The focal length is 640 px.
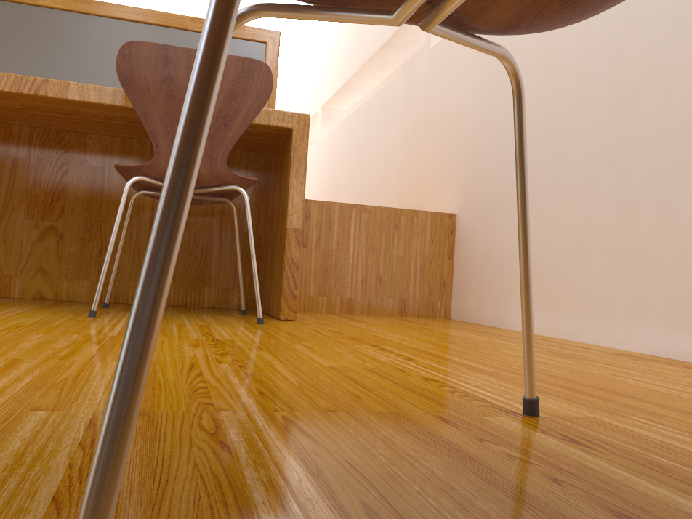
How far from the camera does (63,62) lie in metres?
2.17

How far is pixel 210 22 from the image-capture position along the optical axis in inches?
10.3

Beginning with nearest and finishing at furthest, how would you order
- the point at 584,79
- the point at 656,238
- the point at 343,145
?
the point at 656,238, the point at 584,79, the point at 343,145

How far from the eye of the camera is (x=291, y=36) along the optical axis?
7.39m

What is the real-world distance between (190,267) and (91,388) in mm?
1583

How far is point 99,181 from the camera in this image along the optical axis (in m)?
2.15

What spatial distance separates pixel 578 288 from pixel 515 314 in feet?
1.10

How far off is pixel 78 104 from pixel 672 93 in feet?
4.93

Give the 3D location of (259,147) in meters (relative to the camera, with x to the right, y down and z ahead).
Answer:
(-0.30, -0.38, 2.20)

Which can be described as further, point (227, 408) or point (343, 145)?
point (343, 145)

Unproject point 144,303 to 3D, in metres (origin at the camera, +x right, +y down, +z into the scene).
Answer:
(-0.08, 0.02, 0.24)

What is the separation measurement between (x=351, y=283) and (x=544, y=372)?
4.65 feet

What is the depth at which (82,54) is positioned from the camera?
219cm

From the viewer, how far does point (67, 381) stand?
703 millimetres

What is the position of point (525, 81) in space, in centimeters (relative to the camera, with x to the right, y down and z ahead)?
(59, -58, 211)

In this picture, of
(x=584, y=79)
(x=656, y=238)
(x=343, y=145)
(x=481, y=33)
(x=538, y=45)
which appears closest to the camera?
(x=481, y=33)

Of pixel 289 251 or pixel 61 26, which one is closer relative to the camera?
pixel 289 251

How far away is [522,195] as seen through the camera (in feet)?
2.14

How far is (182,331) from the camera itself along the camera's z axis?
1339 mm

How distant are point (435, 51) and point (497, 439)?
2.58 metres

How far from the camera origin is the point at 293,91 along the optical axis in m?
7.05

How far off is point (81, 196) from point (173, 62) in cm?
75

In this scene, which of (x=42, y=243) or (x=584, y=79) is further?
(x=42, y=243)
